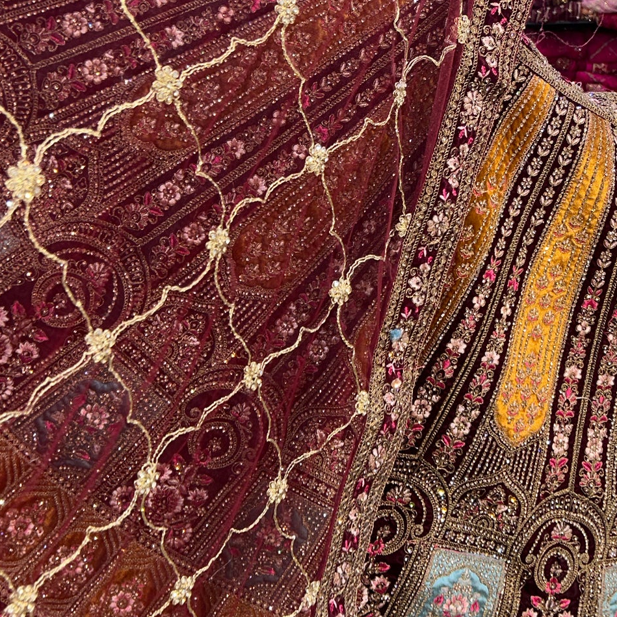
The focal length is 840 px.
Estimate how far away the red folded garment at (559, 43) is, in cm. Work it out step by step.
Edge pixels: (527, 35), (593, 34)
Physical span ~ 15.5 cm
Span in pixels = sqrt((593 - 527)**2 + (35 - 34)**2) = 66 px
Distance from the camera = focal length * physical span / span in pixels = 840 * 15.5 / 66 = 197.3 cm
